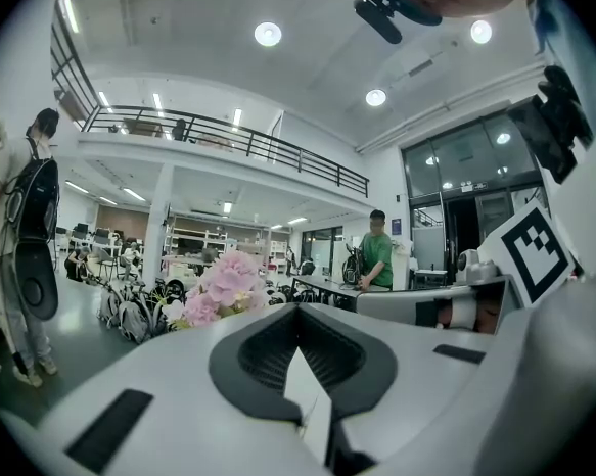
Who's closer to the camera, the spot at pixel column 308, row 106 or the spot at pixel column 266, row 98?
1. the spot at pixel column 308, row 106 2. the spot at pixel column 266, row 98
2.
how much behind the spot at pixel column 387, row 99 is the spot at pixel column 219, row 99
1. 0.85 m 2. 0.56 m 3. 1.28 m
2.
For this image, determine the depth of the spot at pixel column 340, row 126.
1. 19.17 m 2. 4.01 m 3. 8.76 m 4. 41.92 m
2.
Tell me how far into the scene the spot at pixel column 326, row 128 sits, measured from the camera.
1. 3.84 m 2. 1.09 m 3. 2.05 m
1.
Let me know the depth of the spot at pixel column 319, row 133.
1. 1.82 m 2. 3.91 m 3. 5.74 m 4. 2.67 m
2.
